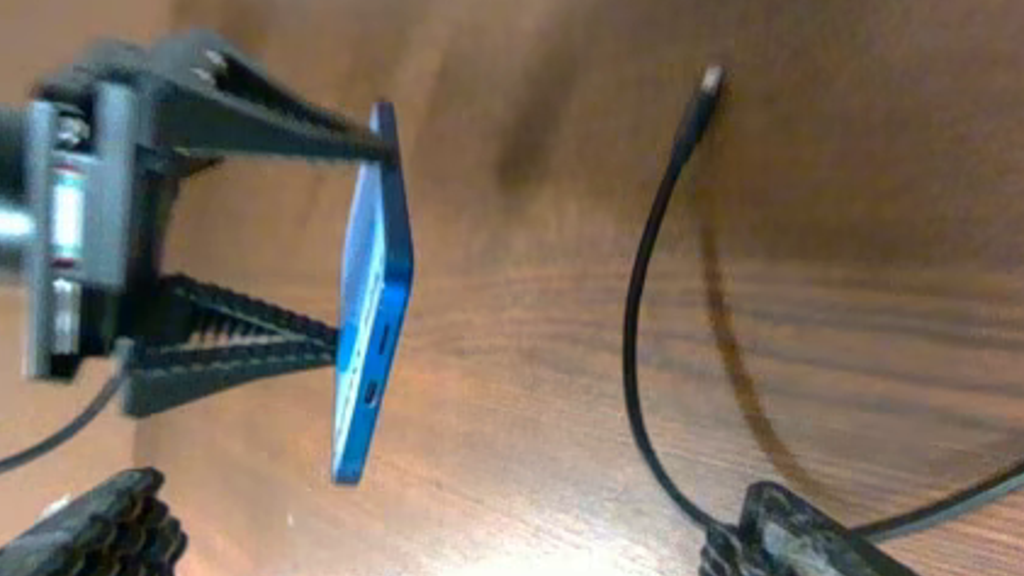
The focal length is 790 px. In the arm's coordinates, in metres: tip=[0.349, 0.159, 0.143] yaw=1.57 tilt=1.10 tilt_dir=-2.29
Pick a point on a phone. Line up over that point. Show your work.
Phone: pixel (378, 241)
Where the gripper would land: (1016, 454)
Error right in the picture ≈ -0.120 m
Error up in the picture ≈ 0.056 m
Picture right, in the arm's axes = (cos(yaw), sin(yaw)) = (cos(1.57), sin(1.57)) = (0.001, 1.000)
Picture up, in the arm's axes = (-sin(yaw), cos(yaw)) = (-1.000, 0.001)
Move = error right × picture right + error up × picture up = -0.120 × (0.001, 1.000) + 0.056 × (-1.000, 0.001) = (-0.056, -0.120) m
New position = tip + move = (0.349, 0.159) + (-0.056, -0.120) = (0.293, 0.039) m
Length of the move = √((-0.056)² + (-0.120)²) = 0.132 m
Lined up to begin with (within 0.02 m)? 0.132 ≥ 0.02, so no
